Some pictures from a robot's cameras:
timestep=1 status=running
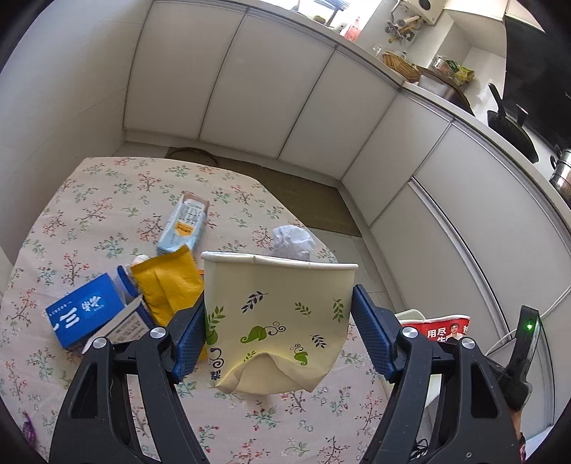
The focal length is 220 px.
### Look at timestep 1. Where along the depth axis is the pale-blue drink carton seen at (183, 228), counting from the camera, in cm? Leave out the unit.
29.9

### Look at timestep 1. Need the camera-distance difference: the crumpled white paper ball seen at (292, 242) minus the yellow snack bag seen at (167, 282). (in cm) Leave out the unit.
13.8

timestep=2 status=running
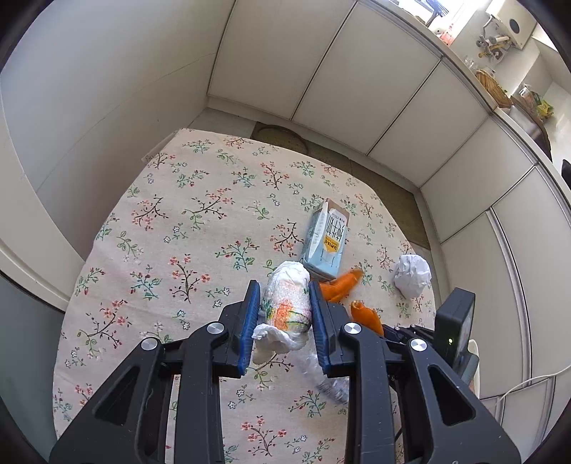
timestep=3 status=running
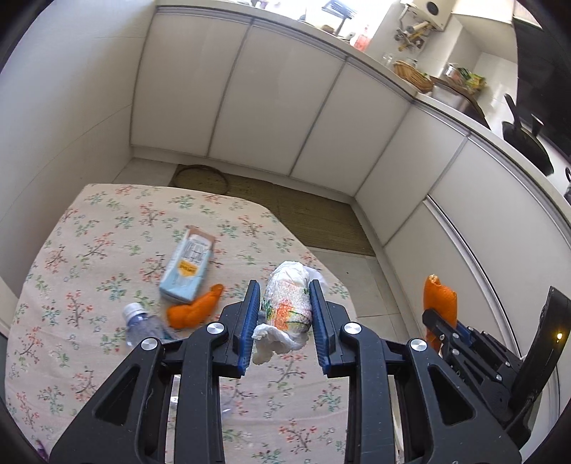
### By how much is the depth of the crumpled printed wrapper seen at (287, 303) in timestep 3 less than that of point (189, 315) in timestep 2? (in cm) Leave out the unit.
11.3

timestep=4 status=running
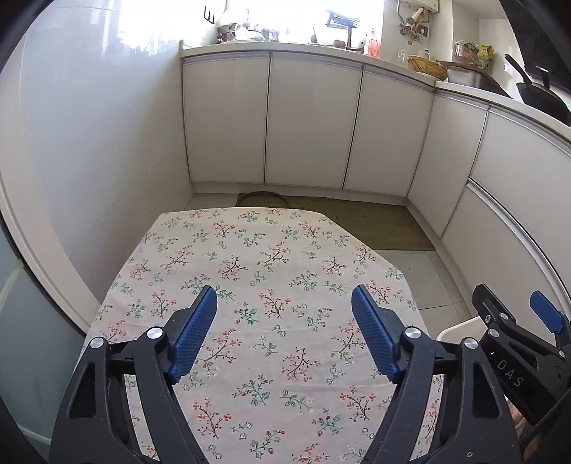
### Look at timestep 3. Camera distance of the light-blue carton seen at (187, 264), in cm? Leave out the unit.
28.8

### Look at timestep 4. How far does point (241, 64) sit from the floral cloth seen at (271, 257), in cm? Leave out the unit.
81.7

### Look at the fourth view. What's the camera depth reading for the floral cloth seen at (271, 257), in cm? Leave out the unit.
43.2

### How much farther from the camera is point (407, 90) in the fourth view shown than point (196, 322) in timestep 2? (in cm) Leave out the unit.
53.4

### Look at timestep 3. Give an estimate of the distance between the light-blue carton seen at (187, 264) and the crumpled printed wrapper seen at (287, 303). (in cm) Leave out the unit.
23.3

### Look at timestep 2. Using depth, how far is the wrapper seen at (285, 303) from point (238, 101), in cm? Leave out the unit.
94.8

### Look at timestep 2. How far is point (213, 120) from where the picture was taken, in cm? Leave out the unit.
83.3

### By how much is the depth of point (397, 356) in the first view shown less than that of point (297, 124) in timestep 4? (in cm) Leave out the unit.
82.8

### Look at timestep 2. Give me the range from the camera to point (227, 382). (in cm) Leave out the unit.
19.3

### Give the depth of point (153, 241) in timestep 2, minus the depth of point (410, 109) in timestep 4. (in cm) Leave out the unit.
-56.5

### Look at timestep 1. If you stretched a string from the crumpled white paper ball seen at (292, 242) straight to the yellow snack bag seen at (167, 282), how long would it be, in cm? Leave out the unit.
20.0

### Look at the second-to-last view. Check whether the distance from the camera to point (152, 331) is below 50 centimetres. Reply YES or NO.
YES

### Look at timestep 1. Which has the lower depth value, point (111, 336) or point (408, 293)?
point (111, 336)

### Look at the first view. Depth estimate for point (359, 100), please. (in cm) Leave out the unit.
86.1

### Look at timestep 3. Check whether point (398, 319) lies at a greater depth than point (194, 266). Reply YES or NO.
YES

